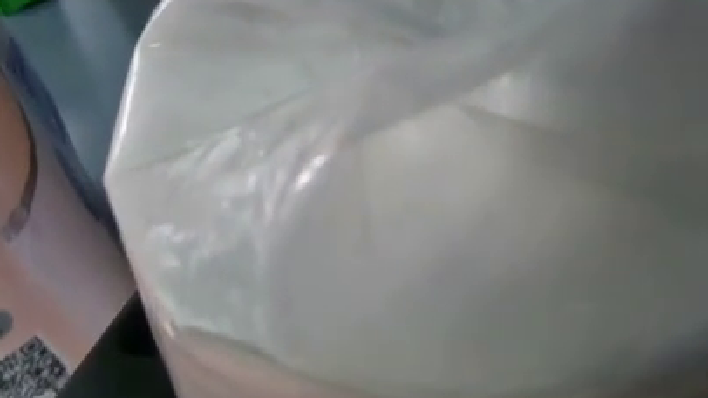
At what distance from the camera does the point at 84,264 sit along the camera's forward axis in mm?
186

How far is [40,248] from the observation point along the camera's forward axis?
0.167 m

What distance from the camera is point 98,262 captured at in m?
0.194

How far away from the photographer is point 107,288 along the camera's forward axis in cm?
19.9

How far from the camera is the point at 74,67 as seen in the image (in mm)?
407

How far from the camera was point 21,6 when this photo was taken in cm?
47.5

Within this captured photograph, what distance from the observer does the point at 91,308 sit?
19.2 cm

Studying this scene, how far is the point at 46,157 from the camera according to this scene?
172 millimetres
